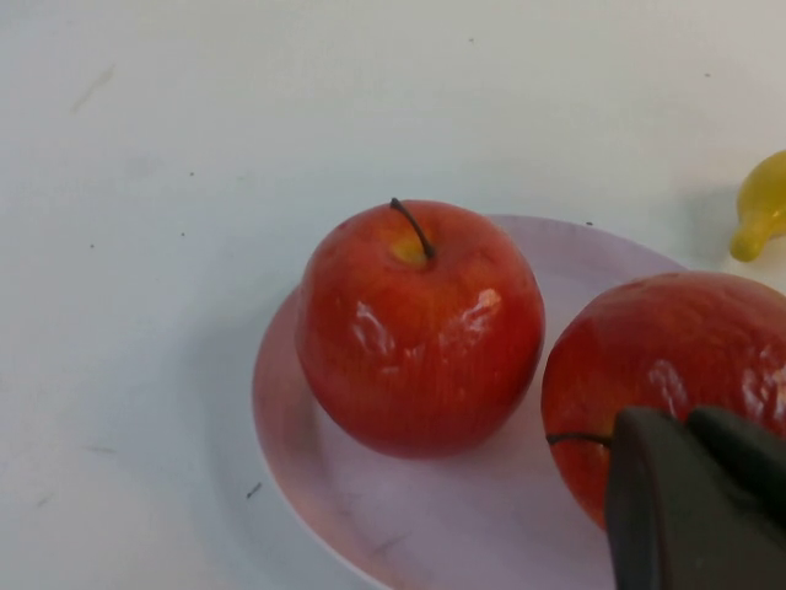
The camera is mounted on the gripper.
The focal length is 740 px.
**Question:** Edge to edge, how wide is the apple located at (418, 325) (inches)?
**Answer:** about 2.9 inches

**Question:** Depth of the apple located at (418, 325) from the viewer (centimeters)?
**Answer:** about 20.6 centimeters

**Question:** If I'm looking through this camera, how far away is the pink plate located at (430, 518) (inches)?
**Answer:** about 9.2 inches

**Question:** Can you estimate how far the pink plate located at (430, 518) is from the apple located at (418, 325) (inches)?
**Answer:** about 2.6 inches

